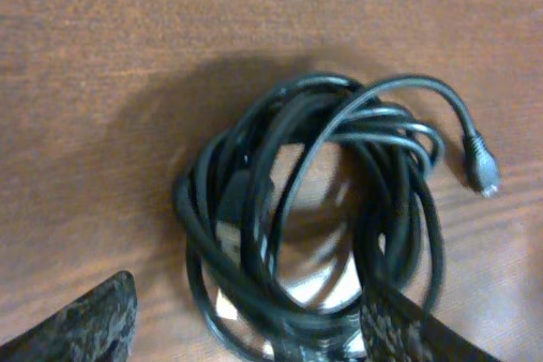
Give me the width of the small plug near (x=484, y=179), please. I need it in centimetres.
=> My estimate is 2 cm.
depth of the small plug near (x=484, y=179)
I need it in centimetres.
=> 20 cm from the camera.
